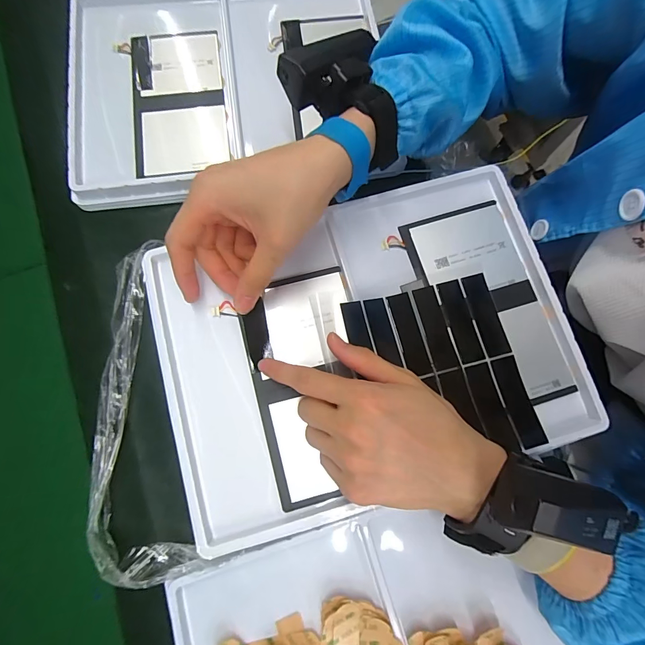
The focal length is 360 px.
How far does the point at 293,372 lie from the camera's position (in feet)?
0.835

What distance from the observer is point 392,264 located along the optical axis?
0.308 m

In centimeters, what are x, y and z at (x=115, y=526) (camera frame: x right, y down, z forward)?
(-16.7, 16.4, 28.6)

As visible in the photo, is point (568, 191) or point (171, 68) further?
point (171, 68)

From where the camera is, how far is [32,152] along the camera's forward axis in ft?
1.240

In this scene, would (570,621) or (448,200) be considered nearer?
(570,621)

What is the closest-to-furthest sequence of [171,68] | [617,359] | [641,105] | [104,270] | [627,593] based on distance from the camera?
[627,593] → [641,105] → [617,359] → [104,270] → [171,68]

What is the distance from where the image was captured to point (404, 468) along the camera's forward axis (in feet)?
0.729

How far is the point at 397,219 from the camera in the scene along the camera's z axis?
31.7 centimetres

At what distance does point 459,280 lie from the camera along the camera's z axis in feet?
0.987

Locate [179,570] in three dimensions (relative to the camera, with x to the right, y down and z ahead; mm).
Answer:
(-108, 188, 269)

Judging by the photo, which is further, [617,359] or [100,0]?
[100,0]

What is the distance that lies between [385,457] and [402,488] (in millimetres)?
24

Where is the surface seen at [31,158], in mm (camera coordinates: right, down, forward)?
(-307, -174, 376)

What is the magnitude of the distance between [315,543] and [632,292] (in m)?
0.300

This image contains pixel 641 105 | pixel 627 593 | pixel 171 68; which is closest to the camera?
pixel 627 593

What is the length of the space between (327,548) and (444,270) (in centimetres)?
25.2

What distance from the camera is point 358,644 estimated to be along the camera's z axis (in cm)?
26.8

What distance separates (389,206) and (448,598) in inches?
12.77

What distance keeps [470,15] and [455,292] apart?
21.2 centimetres

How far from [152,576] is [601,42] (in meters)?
0.503

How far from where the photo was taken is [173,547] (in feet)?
0.912

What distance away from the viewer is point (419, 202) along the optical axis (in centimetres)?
32.2
